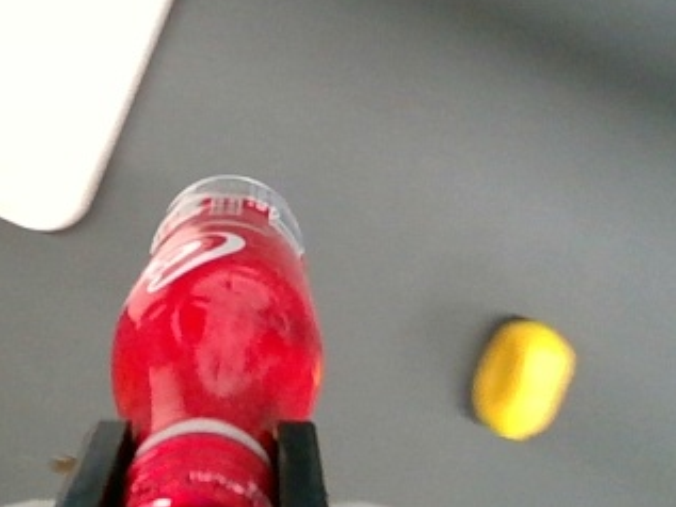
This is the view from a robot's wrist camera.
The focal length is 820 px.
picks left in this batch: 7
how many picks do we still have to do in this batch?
7 picks
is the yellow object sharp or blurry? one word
blurry
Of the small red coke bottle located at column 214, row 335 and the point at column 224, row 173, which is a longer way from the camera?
the point at column 224, row 173
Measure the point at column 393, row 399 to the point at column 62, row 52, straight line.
about 33.7 cm
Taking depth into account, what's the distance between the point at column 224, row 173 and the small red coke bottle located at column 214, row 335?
about 40.9 cm
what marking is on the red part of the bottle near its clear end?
white curved lettering
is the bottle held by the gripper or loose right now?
held by the gripper
